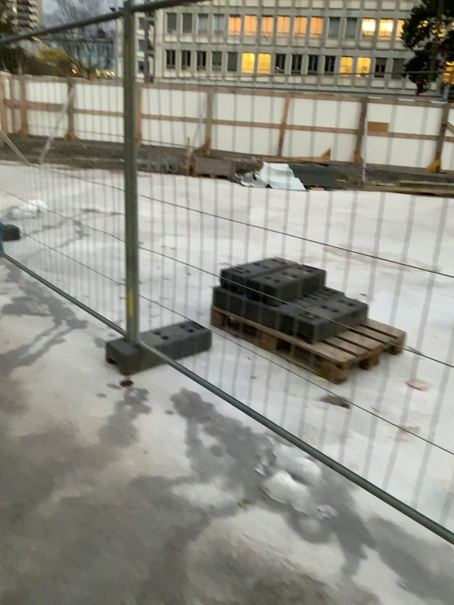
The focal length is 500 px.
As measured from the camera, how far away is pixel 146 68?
241 cm

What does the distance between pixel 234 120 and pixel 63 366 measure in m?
1.80

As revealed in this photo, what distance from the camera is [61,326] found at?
11.7ft

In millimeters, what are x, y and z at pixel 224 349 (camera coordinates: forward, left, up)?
(3332, 10, -358)

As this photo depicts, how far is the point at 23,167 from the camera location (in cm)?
381

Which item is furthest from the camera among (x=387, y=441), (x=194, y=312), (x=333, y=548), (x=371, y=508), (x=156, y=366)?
(x=194, y=312)

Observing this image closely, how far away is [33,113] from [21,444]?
2444 mm

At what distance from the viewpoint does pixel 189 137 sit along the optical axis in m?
2.32

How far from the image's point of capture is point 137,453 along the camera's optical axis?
2.28m

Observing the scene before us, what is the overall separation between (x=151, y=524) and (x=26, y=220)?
2.90m

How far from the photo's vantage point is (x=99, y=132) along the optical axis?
2.93m

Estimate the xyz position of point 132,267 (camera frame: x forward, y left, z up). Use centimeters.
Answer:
(287, 54, 16)

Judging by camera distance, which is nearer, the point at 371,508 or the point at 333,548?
the point at 333,548

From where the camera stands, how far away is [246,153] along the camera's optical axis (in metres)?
2.16

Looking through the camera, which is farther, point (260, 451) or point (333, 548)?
point (260, 451)

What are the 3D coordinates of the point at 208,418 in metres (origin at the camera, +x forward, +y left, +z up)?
(2.58, 0.09, -0.63)

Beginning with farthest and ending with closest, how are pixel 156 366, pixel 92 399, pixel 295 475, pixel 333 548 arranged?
1. pixel 156 366
2. pixel 92 399
3. pixel 295 475
4. pixel 333 548

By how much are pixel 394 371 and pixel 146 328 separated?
168 cm

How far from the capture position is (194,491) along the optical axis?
2.07 m

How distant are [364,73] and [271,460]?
5.33ft

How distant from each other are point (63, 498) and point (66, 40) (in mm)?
2601

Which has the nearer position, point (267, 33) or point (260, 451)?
point (267, 33)

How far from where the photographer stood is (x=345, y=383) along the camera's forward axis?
3.05 meters
